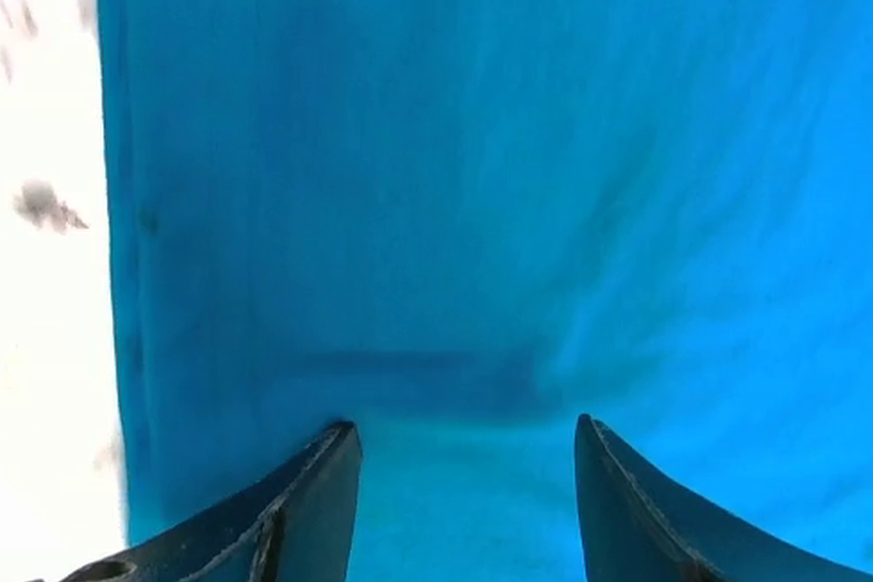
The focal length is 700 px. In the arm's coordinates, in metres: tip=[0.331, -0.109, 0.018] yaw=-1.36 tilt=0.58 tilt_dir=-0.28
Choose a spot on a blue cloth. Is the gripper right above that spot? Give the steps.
Blue cloth: at (463, 184)
Where the gripper would land: (451, 422)
Offset right in the picture ≈ 0.002 m
Offset up in the picture ≈ 0.052 m
Picture right, in the arm's axes = (cos(yaw), sin(yaw)) = (cos(-1.36), sin(-1.36)) = (0.209, -0.978)
Picture up, in the arm's axes = (-sin(yaw), cos(yaw)) = (0.978, 0.209)
Move = offset right × picture right + offset up × picture up = 0.002 × (0.209, -0.978) + 0.052 × (0.978, 0.209) = (0.051, 0.009) m
New position = tip + move = (0.331, -0.109) + (0.051, 0.009) = (0.382, -0.100) m
Distance to move = √(0.051² + 0.009²) = 0.052 m
Lined up (within 0.02 m)? 0.052 ≥ 0.02, so no
